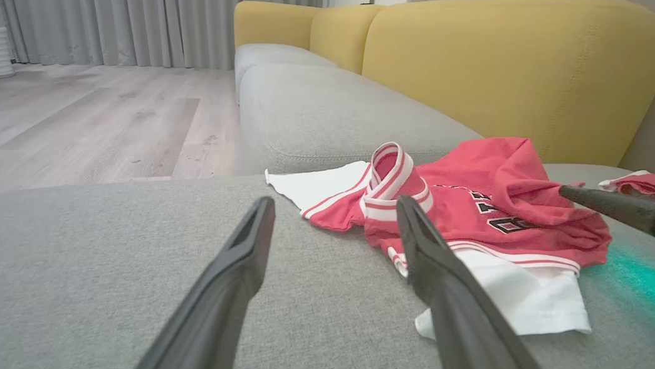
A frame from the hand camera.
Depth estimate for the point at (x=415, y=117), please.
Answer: 29.9 in.
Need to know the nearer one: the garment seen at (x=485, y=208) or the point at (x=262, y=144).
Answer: The garment seen at (x=485, y=208).
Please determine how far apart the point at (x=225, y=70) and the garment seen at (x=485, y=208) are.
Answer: 132.8 in.
